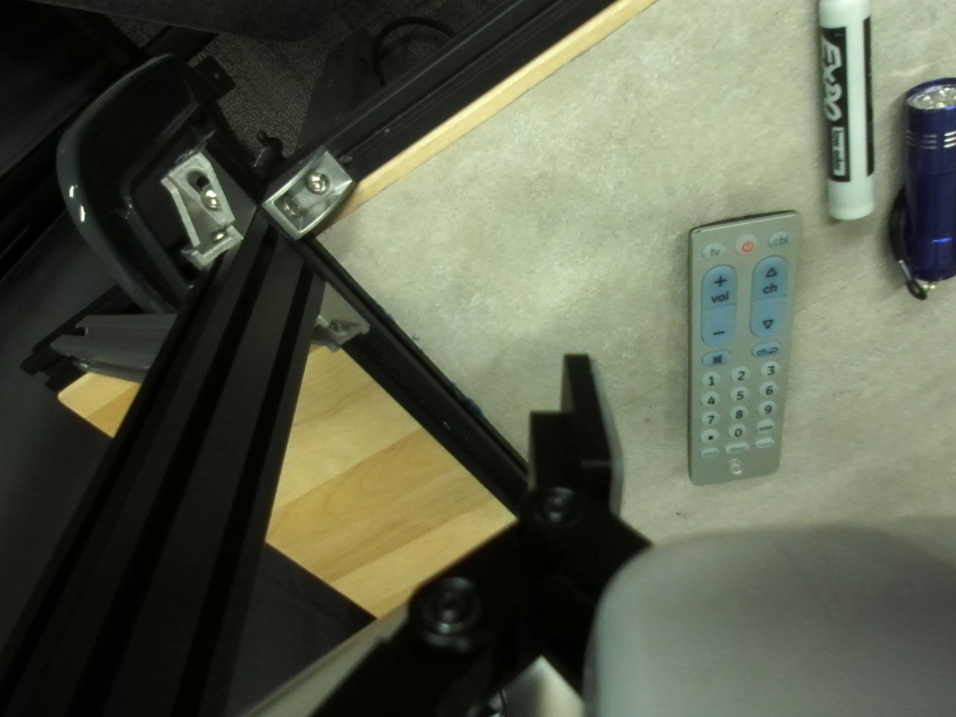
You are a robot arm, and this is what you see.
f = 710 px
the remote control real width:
48 mm
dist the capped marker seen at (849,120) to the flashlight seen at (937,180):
50 mm
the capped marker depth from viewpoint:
279 mm
